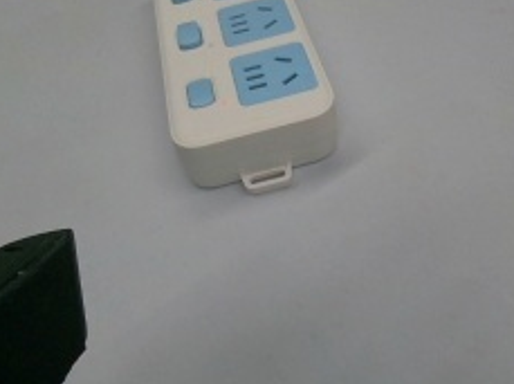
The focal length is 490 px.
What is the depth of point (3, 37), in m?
0.315
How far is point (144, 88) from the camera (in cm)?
26.6
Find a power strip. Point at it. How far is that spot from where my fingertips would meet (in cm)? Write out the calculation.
Where the fingertips would meet: pixel (324, 272), depth ≈ 11.4 cm
Power strip: pixel (248, 88), depth ≈ 21.0 cm
Forward = object depth - fingertip depth = 21.0 - 11.4 = 9.6 cm
Right of the fingertips ≈ -2.5 cm
Down from the fingertips ≈ -7.3 cm
Distance = sqrt(forward^2 + right^2 + down^2) = sqrt(9.6^2 + (-2.5)^2 + (-7.3)^2) = 12.3 cm
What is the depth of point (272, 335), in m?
0.179
